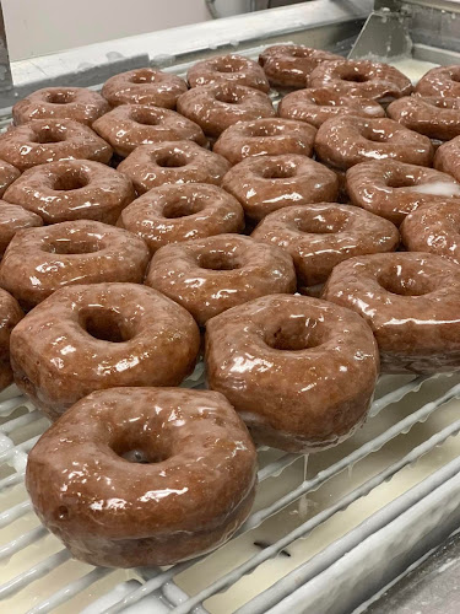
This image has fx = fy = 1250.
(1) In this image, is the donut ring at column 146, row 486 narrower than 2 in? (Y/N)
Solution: N
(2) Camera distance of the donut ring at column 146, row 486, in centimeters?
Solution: Approximately 49.8 cm
